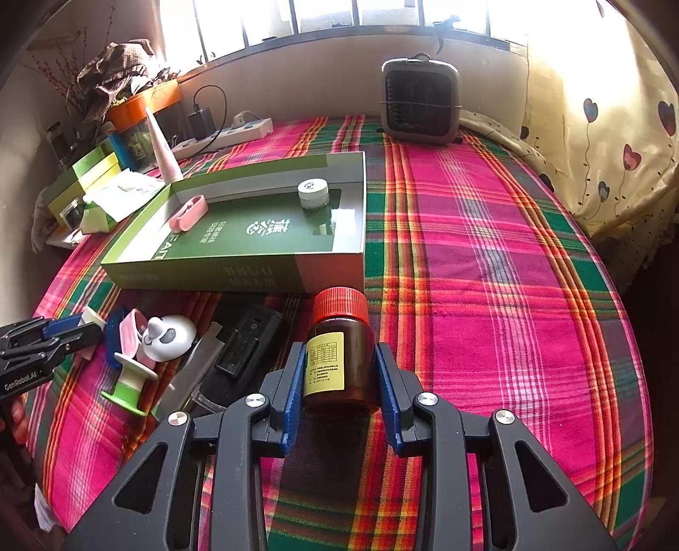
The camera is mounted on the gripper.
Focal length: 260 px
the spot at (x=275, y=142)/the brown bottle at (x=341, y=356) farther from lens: the spot at (x=275, y=142)
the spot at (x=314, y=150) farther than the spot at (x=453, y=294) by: 19 cm
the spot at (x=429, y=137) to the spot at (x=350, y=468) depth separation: 22 cm
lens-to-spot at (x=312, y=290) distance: 16 cm
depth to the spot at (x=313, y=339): 11 cm
